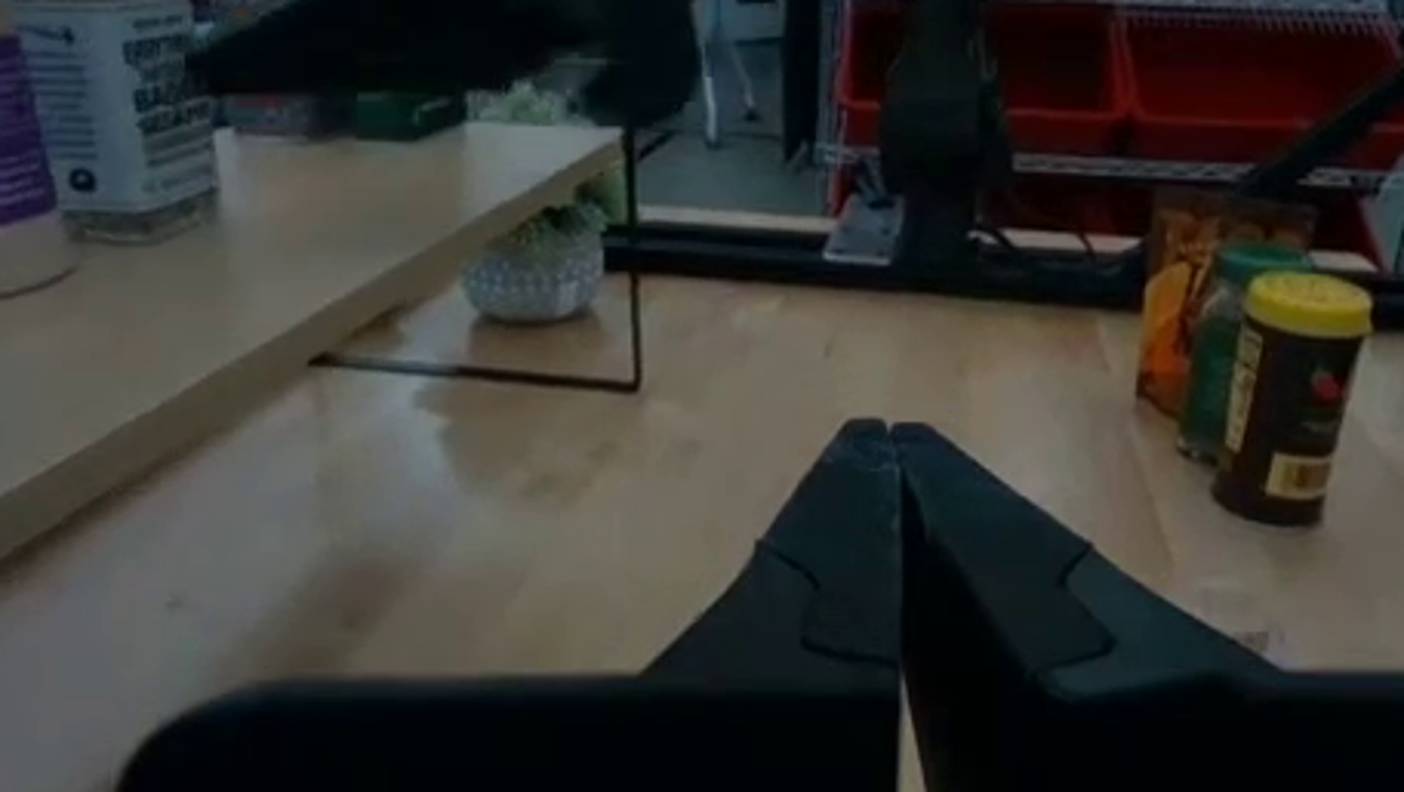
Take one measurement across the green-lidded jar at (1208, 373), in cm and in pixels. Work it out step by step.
Real size ≈ 11.3 cm
Endpoints: (1176, 444), (1267, 245)
Size in pixels = sqrt((1267 - 1176)^2 + (444 - 245)^2) = 219 px
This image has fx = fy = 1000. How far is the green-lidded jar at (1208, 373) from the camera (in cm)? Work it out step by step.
Depth = focal length * real size / size in pixels = 1000 * 11.3 / 219 = 51.6 cm
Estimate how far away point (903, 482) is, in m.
0.088
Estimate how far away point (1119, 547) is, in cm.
43.4
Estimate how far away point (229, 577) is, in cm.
39.6
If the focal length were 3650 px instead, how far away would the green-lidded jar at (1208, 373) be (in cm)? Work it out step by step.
Depth = focal length * real size / size in pixels = 3650 * 11.3 / 219 = 188.3 cm
